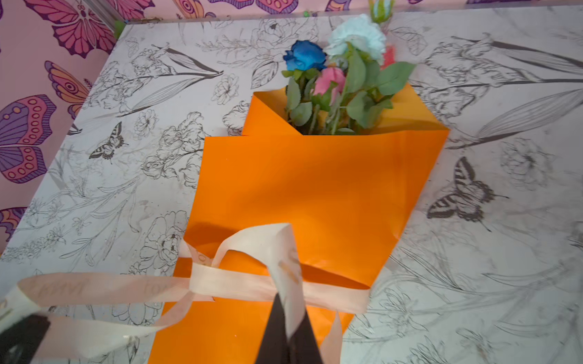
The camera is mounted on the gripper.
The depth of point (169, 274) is 35 centimeters.
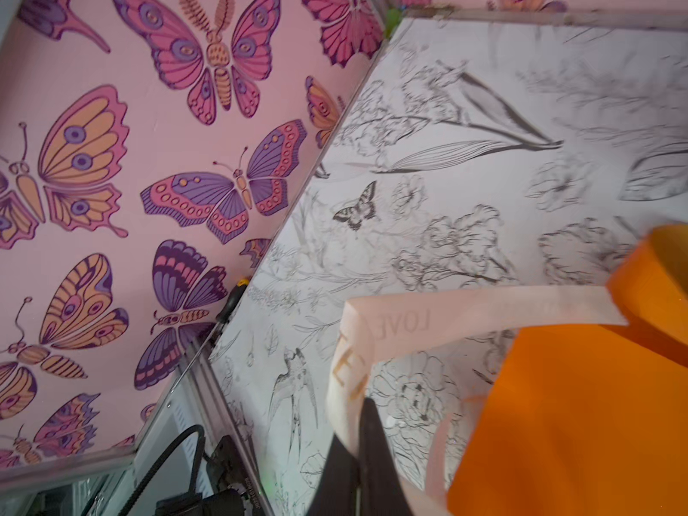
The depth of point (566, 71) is 32 centimeters.
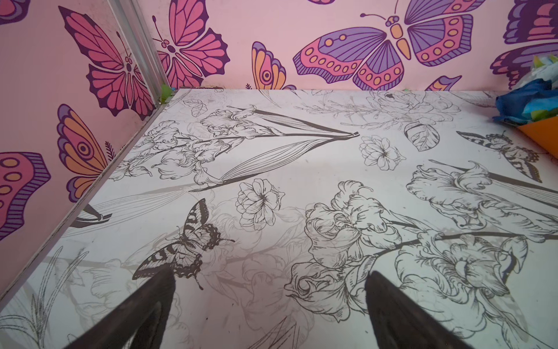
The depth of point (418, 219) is 20 centimeters.
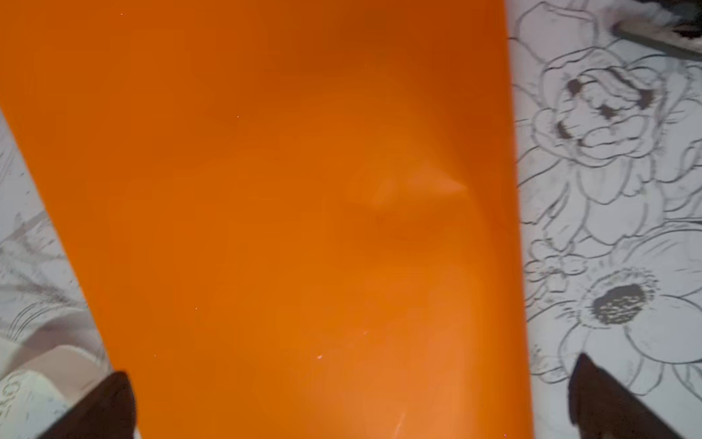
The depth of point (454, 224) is 20 centimeters.
